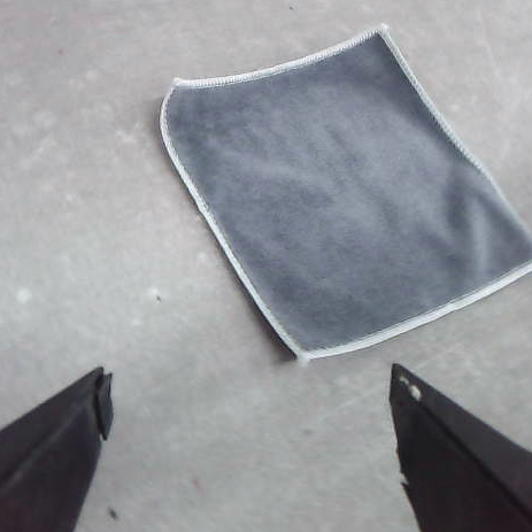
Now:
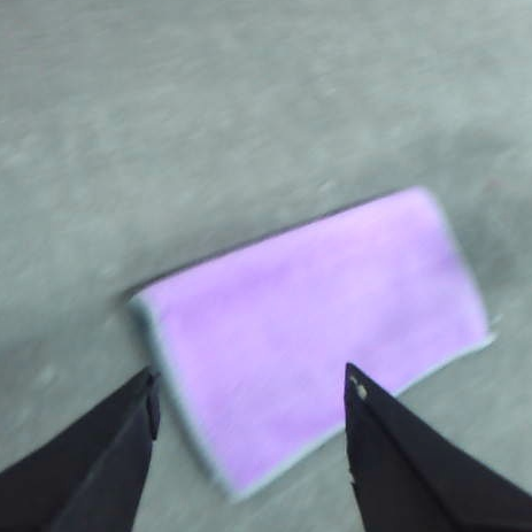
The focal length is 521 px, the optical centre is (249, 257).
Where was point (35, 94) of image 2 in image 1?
[141, 93]
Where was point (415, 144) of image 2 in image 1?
[473, 118]
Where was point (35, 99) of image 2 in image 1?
[141, 97]
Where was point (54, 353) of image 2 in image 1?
[159, 276]
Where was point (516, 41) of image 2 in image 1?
out of view
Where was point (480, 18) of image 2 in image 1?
out of view
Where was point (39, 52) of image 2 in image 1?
[144, 64]
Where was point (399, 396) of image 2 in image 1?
[469, 325]
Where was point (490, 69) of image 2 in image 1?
out of view
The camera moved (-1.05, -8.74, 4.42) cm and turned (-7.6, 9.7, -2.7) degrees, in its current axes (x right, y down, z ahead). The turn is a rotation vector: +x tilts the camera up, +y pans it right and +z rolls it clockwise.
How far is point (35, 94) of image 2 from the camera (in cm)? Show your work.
In image 1: (141, 93)
Lens distortion: small
With the camera's turn undone = (141, 93) rotated by (7.6, -9.7, 2.7) degrees = (46, -6)
Shift in y = -6 − 94 = -100 px
Pixels from centre = -6 − 257 = -263 px
Depth = (focal length × move down − pixels from centre × move ahead) ÷ shift = (521 × (-8.74) − (-263) × 4.42) ÷ (-100) = (-4553.54 − (-1162.46)) ÷ (-100) = -3391.08 ÷ (-100) = 33.9 cm
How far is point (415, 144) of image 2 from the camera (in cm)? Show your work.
In image 1: (473, 118)
Lens distortion: small
With the camera's turn undone = (473, 118) rotated by (7.6, -9.7, 2.7) degrees = (389, 60)
Shift in y = 60 − 144 = -84 px
Pixels from centre = 60 − 257 = -197 px
Depth = (focal length × move down − pixels from centre × move ahead) ÷ shift = (521 × (-8.74) − (-197) × 4.42) ÷ (-84) = (-4553.54 − (-870.74)) ÷ (-84) = -3682.8 ÷ (-84) = 43.8 cm
